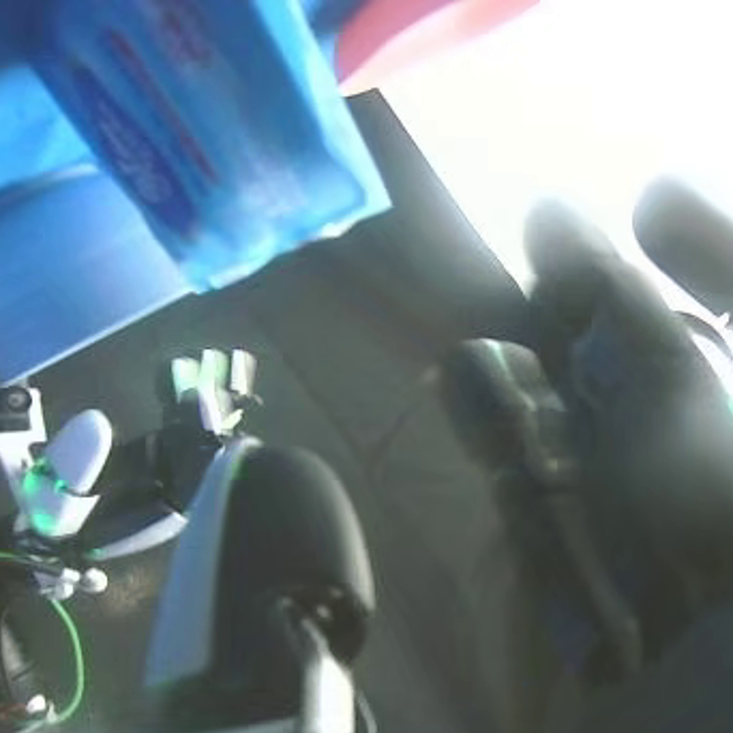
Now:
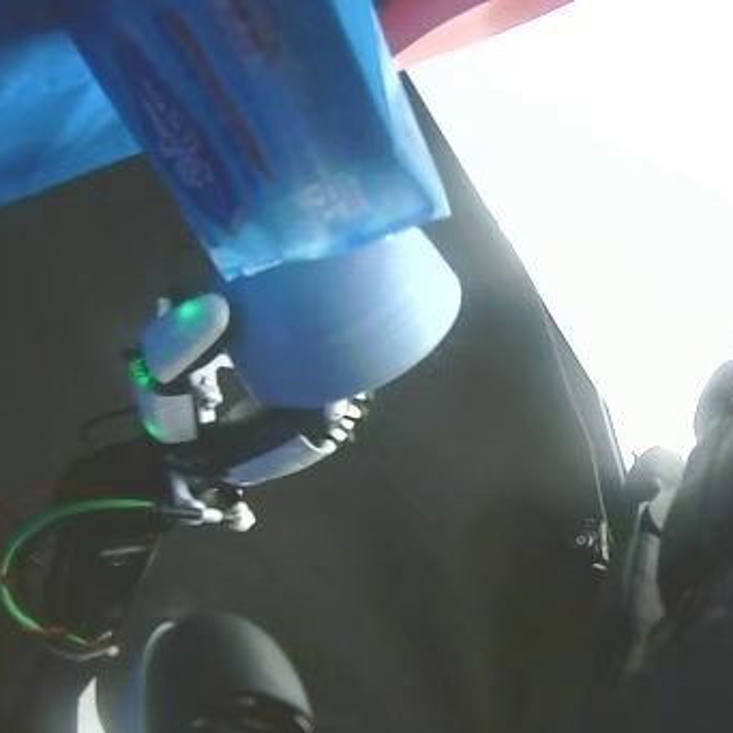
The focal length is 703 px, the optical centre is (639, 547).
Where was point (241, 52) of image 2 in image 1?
[176, 62]
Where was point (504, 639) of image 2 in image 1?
[518, 649]
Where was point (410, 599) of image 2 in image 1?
[423, 613]
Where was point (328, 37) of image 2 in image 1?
[255, 40]
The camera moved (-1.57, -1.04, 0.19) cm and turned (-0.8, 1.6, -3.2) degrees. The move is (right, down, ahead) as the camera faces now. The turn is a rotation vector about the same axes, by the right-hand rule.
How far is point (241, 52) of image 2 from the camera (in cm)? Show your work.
Match in image 1: (176, 62)
Lens distortion: too large to triangulate
Depth by eye ≈ 14.3 cm
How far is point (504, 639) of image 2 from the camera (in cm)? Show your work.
Match in image 1: (518, 649)
Lens distortion: small
Without the rotation = (518, 649) rotated by (0.8, -1.6, 3.2) degrees = (493, 632)
Parallax in x = 493 − 504 = -11 px
Pixels from centre = 493 − 639 = -146 px
Depth = (focal length × move right − pixels from centre × move ahead) / parallax = (703 × (-1.57) − (-146) × 0.19) / (-11) = (-1103.71 − (-27.74)) / (-11) = -1075.97 / (-11) = 97.8 cm
